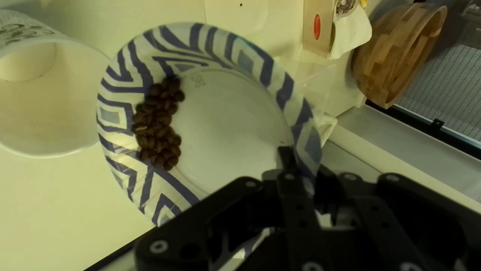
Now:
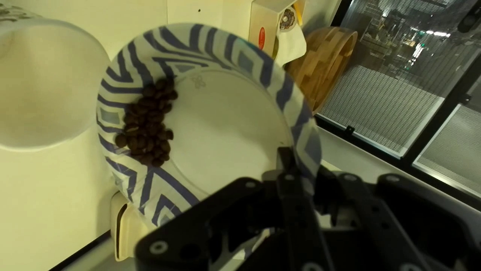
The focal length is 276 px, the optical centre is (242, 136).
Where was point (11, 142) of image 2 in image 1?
[34, 149]
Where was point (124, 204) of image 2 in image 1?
hidden
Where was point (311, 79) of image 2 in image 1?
[383, 67]
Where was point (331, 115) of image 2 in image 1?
[413, 107]
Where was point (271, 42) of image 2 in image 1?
[327, 29]
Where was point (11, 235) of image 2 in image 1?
[77, 220]
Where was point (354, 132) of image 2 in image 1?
[444, 127]
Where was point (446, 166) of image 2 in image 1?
out of view
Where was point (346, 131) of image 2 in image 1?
[432, 126]
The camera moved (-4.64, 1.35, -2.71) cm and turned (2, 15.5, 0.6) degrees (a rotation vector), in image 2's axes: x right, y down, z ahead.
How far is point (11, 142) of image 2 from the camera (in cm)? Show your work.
Match in image 1: (34, 149)
Lens distortion: small
Without the rotation = (34, 149) rotated by (-2, -15.5, -0.6) degrees = (-118, 168)
Parallax in x = -118 − 11 = -129 px
Pixels from centre = -118 − 242 = -360 px
Depth = (focal length × move right − pixels from centre × move ahead) / parallax = (276 × (-4.64) − (-360) × (-2.71)) / (-129) = (-1280.64 − 975.6) / (-129) = -2256.24 / (-129) = 17.5 cm
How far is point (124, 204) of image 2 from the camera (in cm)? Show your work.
Match in image 1: hidden, so can't triangulate
Depth ≈ 45.8 cm
